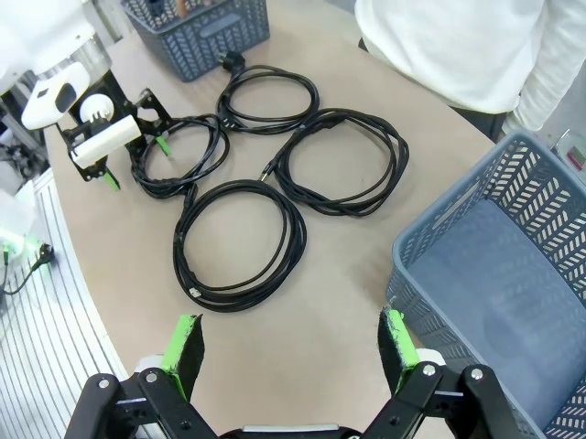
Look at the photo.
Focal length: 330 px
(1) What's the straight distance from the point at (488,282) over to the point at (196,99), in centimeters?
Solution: In the real scene, the point at (488,282) and the point at (196,99) are separated by 53.0 cm, point to point.
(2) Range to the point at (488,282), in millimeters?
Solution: The point at (488,282) sits 343 mm from the camera.
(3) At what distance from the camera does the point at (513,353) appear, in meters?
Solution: Seen from the camera, the point at (513,353) lies at a depth of 0.303 m.
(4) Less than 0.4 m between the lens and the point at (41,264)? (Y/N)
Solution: N
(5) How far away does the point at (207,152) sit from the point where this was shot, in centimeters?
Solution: The point at (207,152) is at a depth of 46.3 cm.
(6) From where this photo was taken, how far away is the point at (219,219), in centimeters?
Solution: In this image, the depth of the point at (219,219) is roughly 42.6 cm.
